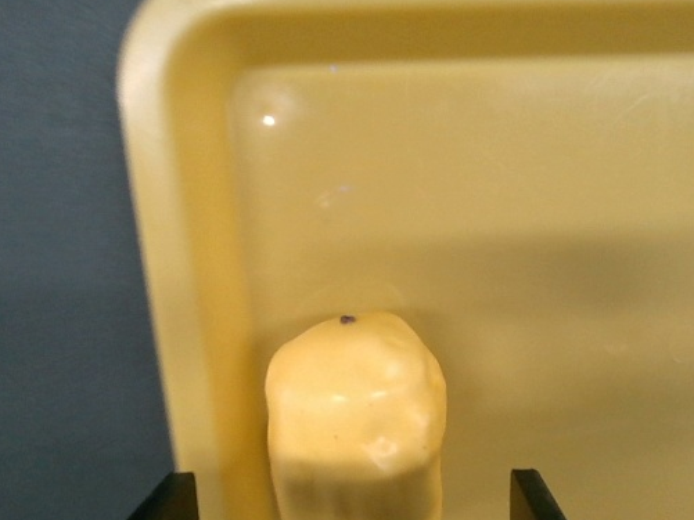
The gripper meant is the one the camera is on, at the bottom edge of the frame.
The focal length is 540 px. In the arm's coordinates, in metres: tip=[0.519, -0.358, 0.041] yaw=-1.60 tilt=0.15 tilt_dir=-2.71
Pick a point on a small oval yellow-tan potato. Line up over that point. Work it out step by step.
Small oval yellow-tan potato: at (355, 387)
Going straight down, the gripper lands at: (355, 499)
Error right in the picture ≈ 0.001 m
Error up in the picture ≈ 0.037 m
Picture right, in the arm's axes = (cos(yaw), sin(yaw)) = (cos(-1.60), sin(-1.60)) = (-0.029, -1.000)
Picture up, in the arm's axes = (-sin(yaw), cos(yaw)) = (1.000, -0.029)
Move = error right · picture right + error up · picture up = 0.001 · (-0.029, -1.000) + 0.037 · (1.000, -0.029) = (0.037, -0.002) m
Goal = tip + move = (0.519, -0.358) + (0.037, -0.002) = (0.556, -0.360) m
Length of the move = √(0.037² + (-0.002)²) = 0.037 m
Lined up before moving (within 0.02 m)? 0.037 ≥ 0.02, so no
